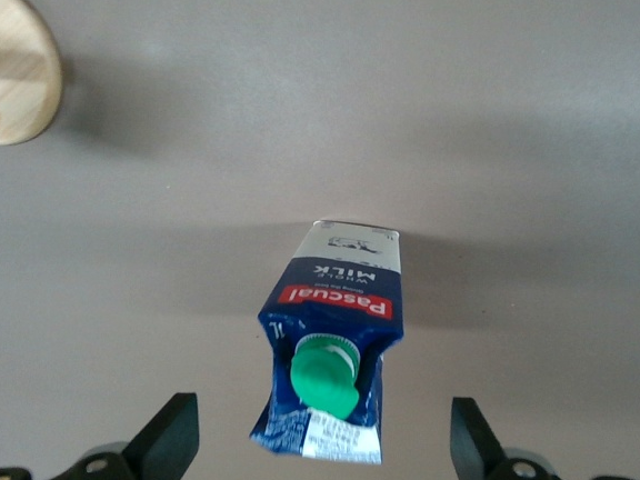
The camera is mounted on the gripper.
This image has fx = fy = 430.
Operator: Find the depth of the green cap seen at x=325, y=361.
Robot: 0.181 m from the camera.
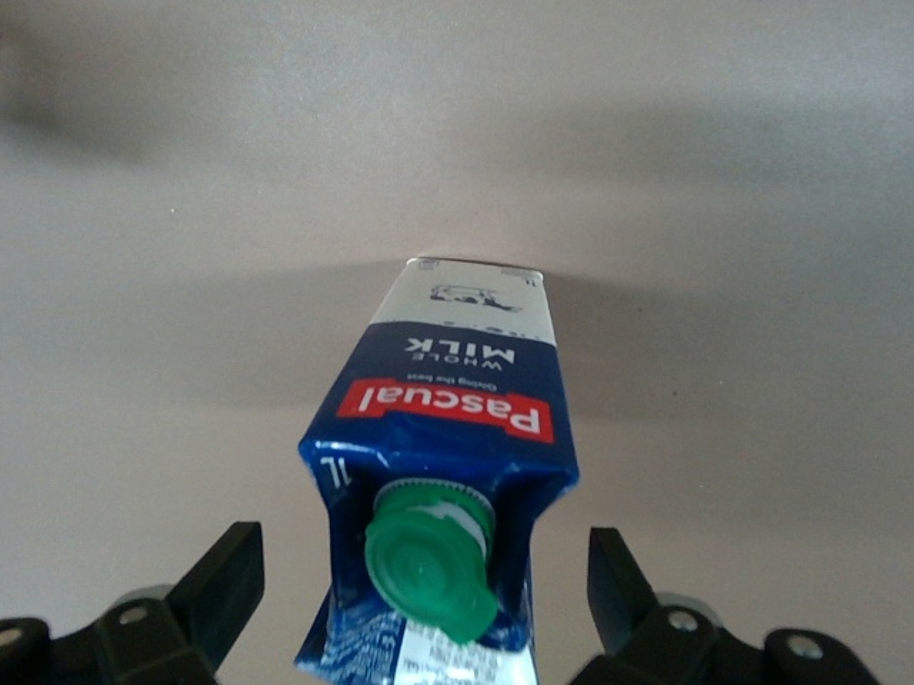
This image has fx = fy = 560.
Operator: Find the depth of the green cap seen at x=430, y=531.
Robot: 0.116 m from the camera.
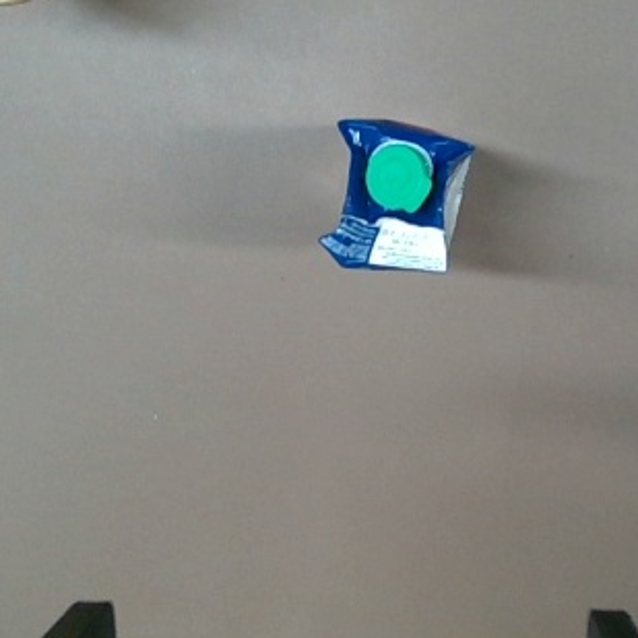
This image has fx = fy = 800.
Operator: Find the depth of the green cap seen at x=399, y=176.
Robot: 0.382 m from the camera.
